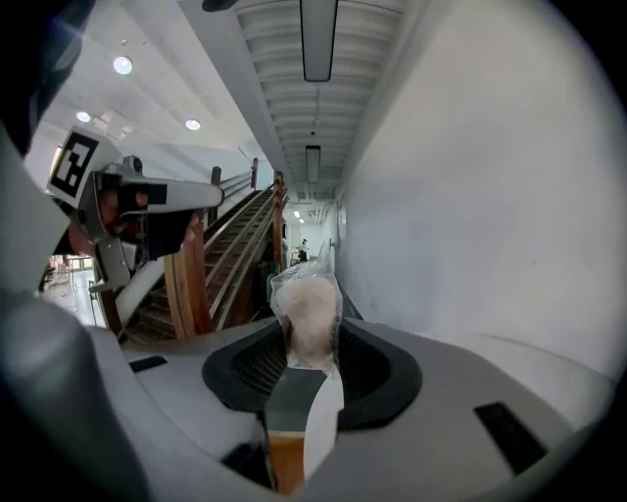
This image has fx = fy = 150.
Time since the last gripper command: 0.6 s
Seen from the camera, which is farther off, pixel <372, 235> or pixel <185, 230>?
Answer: Looks like pixel <372, 235>.
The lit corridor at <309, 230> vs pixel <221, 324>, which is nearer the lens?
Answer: I'd say pixel <221, 324>.
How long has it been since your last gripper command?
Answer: It has been 0.6 s since the last gripper command.
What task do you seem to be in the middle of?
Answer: Handling a bagged item
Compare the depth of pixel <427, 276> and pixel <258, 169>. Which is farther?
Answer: Pixel <258, 169> is the more distant one.
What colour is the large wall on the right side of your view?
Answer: White
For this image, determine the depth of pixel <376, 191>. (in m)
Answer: 1.33m.
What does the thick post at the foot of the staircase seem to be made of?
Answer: The post seems to be made of wood.
